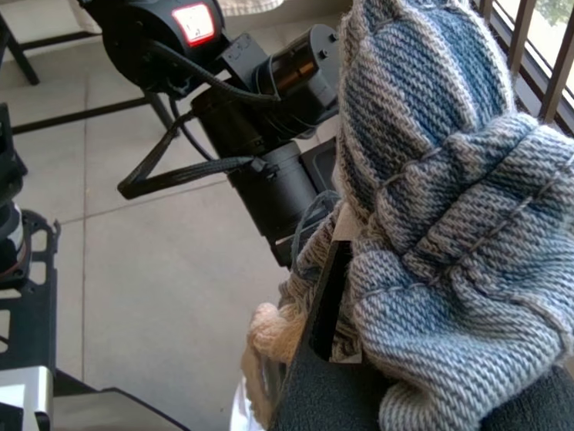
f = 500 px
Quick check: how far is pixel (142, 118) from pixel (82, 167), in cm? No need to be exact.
I get 22 cm.
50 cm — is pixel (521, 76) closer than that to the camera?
no
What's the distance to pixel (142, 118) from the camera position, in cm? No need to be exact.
Maybe 151 cm.
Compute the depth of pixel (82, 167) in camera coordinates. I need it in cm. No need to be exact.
It's roughly 143 cm from the lens.
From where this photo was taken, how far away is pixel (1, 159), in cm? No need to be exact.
Depth: 55 cm.
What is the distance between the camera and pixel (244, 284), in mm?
Depth: 1131 mm.
